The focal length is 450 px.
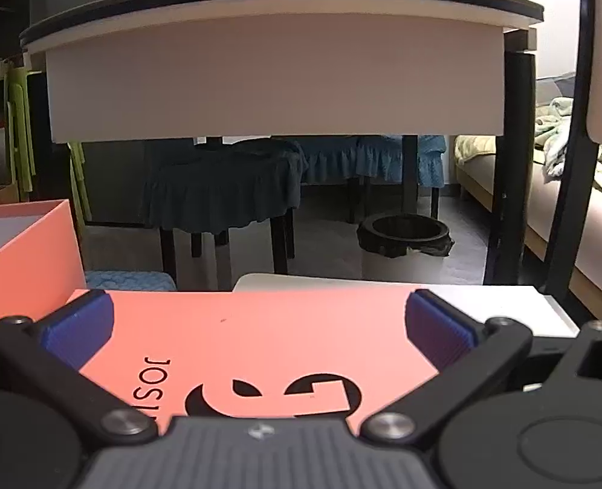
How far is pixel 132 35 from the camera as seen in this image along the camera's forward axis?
0.519 meters

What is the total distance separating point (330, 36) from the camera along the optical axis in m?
0.503

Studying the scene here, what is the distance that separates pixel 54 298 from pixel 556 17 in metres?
2.555

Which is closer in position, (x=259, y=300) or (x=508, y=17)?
(x=259, y=300)

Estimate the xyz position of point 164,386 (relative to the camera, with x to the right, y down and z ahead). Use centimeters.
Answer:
(-8.7, 9.5, 27.8)

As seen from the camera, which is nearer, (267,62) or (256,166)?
(267,62)

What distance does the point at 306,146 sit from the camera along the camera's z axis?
1825 mm

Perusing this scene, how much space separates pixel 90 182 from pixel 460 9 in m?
1.766

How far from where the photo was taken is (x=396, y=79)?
526mm

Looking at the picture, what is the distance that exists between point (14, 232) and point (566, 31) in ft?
8.452

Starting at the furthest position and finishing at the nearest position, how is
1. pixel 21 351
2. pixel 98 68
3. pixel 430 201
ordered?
pixel 430 201 → pixel 98 68 → pixel 21 351

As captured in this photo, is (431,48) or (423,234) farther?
(423,234)

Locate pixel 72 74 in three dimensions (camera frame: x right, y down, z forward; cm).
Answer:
(-32.7, -23.9, 55.7)

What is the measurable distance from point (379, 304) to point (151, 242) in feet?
4.926

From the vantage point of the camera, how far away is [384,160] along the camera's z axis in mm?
1822

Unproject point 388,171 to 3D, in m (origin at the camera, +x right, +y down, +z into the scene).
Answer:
(0.364, -0.294, 1.832)

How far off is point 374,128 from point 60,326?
20.14 inches

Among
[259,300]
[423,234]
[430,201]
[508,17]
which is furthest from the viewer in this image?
[430,201]

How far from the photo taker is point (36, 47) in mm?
543

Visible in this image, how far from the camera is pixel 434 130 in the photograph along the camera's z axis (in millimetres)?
555

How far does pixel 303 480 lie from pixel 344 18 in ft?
1.757

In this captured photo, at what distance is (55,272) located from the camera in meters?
0.359

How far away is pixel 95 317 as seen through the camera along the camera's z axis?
11.3 cm
